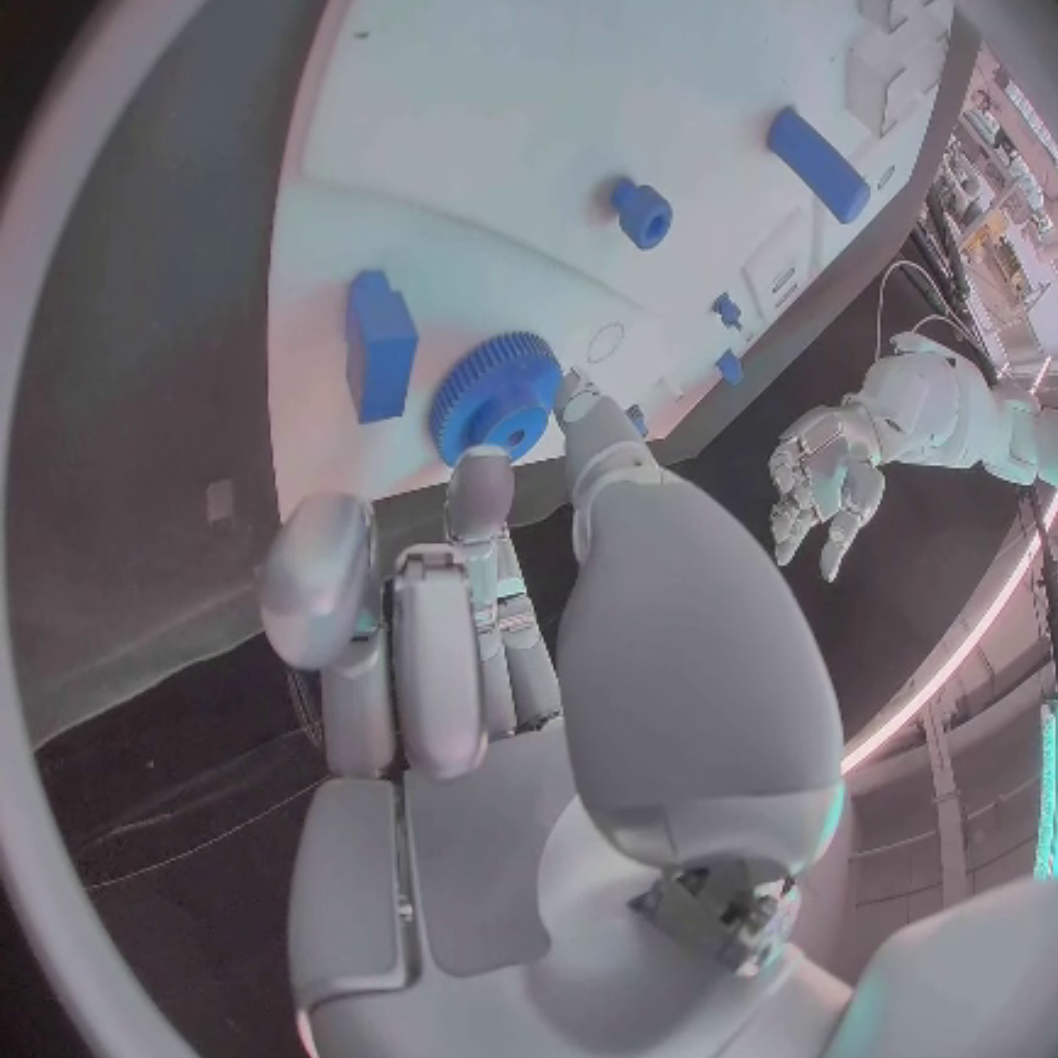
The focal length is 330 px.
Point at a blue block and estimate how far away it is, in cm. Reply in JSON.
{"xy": [379, 347], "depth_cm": 5.7}
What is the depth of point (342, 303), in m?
0.065
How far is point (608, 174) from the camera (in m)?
0.066
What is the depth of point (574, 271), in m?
0.105
